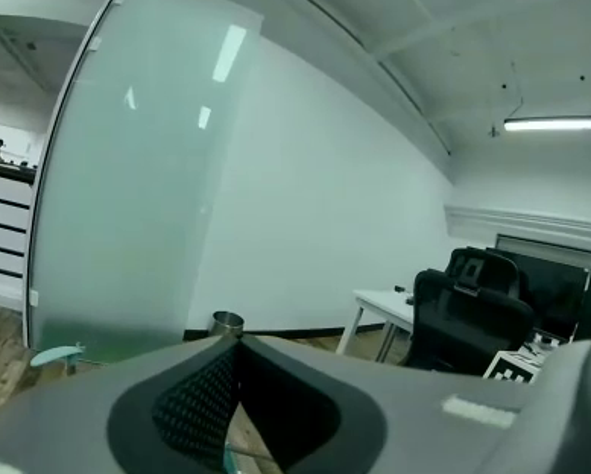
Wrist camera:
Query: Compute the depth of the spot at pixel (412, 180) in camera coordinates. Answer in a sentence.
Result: Seen from the camera, the spot at pixel (412, 180) lies at a depth of 117.1 inches.
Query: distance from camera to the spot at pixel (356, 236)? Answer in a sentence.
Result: The camera is separated from the spot at pixel (356, 236) by 94.4 inches.
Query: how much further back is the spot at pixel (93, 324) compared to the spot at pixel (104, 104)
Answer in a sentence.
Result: Along the optical axis, the spot at pixel (93, 324) is offset behind the spot at pixel (104, 104) by 5.1 inches.
